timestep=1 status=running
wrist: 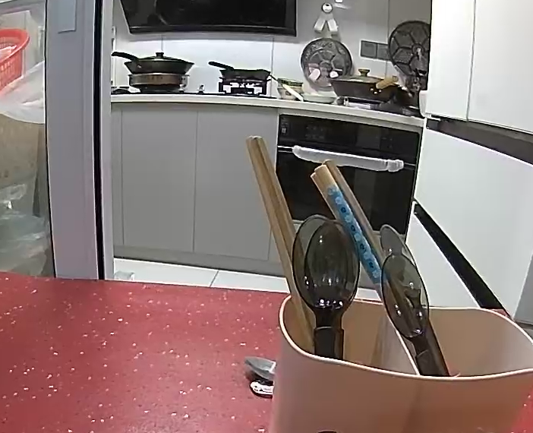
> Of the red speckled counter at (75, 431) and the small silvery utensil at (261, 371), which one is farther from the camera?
the small silvery utensil
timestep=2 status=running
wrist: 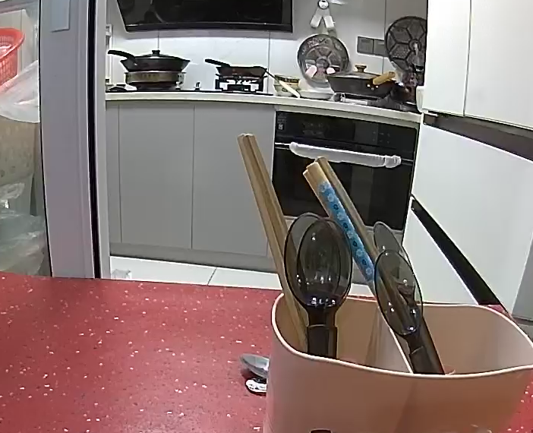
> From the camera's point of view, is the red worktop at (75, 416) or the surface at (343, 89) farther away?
the surface at (343, 89)
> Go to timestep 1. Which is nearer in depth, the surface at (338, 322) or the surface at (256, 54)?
the surface at (338, 322)
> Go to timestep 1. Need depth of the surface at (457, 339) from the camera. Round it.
around 29 cm
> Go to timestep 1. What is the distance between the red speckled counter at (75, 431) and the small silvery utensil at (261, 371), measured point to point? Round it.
around 17 cm
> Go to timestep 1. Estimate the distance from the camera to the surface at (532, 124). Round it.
around 66 cm
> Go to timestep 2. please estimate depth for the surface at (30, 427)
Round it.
around 31 cm
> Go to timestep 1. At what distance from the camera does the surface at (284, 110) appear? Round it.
around 194 cm
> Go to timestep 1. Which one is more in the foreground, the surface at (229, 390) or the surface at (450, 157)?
the surface at (229, 390)
